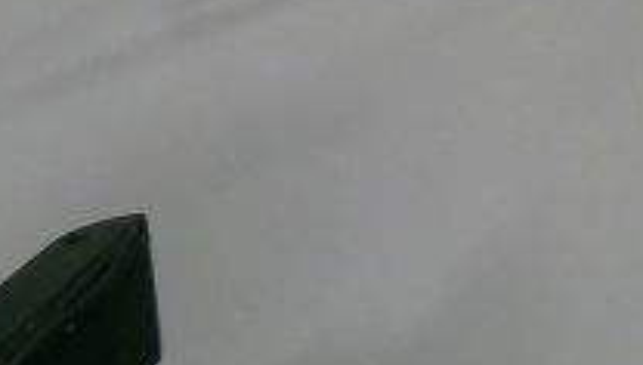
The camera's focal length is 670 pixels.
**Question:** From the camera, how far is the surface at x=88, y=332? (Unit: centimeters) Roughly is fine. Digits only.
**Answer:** 8

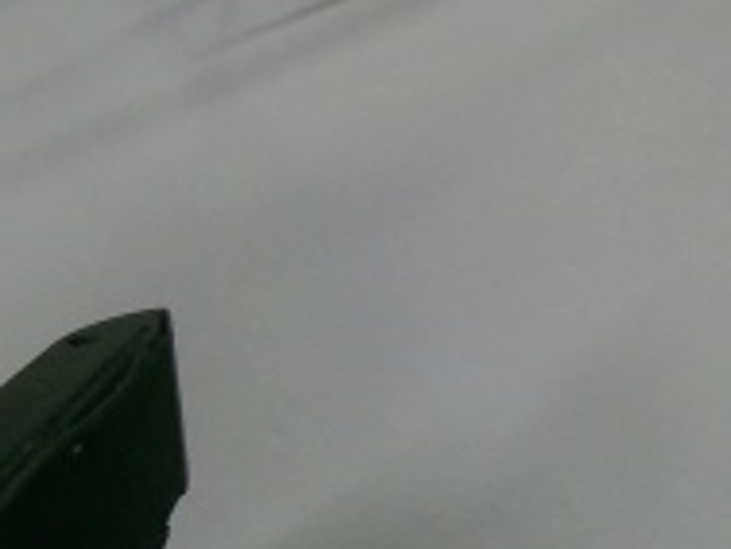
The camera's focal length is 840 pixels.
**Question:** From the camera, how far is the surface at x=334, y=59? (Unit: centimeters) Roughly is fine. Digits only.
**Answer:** 21

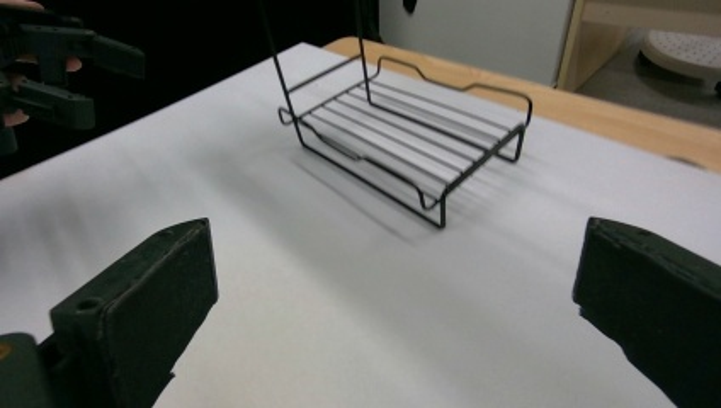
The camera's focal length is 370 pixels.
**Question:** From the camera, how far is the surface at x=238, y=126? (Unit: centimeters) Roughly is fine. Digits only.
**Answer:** 47

